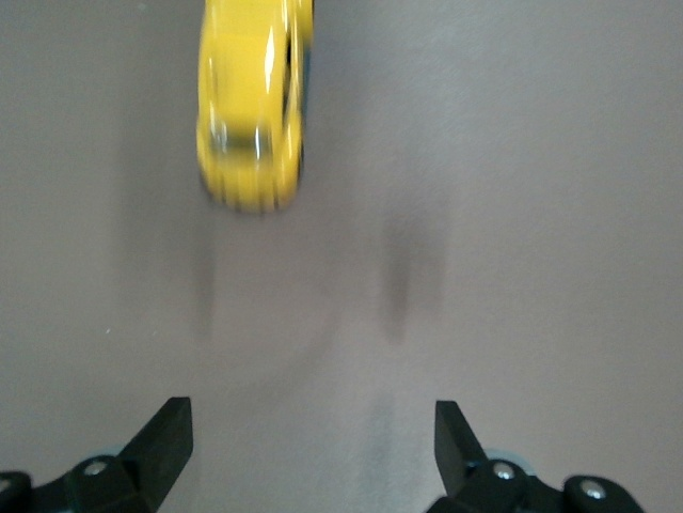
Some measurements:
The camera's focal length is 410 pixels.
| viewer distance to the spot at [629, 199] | 7.7 inches |
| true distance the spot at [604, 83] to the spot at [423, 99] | 3.4 inches |
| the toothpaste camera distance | no toothpaste in this image |
